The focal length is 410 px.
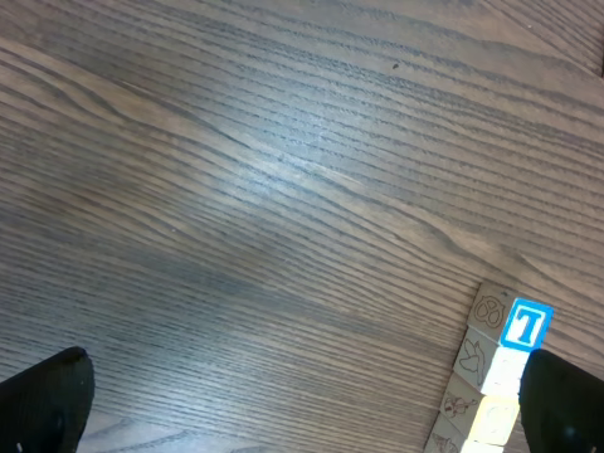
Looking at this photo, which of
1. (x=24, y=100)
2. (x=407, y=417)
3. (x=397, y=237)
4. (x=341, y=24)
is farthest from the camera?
(x=407, y=417)

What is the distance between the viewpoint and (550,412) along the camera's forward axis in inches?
3.23

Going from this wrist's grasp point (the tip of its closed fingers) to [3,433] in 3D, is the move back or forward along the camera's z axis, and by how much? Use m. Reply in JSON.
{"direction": "back", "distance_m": 0.029}

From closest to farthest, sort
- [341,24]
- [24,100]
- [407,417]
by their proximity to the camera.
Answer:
1. [24,100]
2. [341,24]
3. [407,417]

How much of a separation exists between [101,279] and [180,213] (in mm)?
51

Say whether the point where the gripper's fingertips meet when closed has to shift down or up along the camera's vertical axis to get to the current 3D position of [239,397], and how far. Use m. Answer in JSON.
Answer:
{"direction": "down", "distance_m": 0.063}

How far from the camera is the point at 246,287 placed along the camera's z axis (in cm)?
22.2

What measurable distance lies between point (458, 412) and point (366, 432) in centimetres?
5.8

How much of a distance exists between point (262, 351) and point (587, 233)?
230 mm

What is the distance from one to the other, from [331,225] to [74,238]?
0.427 feet

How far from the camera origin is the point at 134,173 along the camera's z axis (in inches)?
7.79

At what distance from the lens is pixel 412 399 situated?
26.2 centimetres

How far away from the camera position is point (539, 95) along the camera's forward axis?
0.813ft

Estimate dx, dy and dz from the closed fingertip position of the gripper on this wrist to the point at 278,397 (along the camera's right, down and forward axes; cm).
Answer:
(-1.2, 6.5, 14.2)

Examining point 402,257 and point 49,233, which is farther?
point 402,257

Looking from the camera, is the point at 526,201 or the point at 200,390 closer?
the point at 200,390

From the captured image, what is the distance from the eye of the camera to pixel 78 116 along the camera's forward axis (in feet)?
0.62

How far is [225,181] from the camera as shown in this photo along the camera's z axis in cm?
20.9

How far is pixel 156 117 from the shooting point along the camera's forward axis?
196 mm

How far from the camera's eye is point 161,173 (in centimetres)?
20.1

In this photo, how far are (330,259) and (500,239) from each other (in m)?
0.11

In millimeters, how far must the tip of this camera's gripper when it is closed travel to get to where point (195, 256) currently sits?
130

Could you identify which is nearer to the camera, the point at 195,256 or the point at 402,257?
the point at 195,256

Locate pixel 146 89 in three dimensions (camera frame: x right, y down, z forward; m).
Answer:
(-0.074, -0.065, 0.193)

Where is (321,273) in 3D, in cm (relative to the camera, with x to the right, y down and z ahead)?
(1.1, 2.7, 23.1)

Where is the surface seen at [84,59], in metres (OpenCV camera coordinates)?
(-0.099, -0.076, 0.184)

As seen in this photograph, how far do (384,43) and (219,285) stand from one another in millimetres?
156
